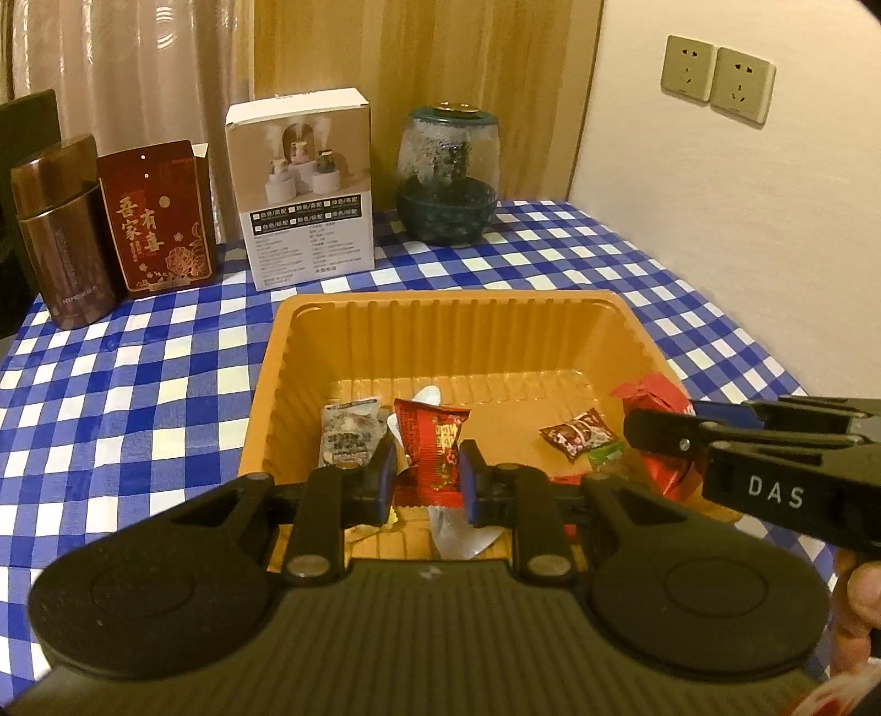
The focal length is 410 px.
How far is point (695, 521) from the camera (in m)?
0.06
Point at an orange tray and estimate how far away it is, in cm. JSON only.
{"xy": [456, 308], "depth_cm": 30.4}
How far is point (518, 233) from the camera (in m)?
0.54
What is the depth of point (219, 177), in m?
0.46
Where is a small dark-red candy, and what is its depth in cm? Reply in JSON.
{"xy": [577, 435], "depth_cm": 27.1}
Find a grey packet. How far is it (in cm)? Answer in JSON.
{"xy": [350, 435], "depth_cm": 24.7}
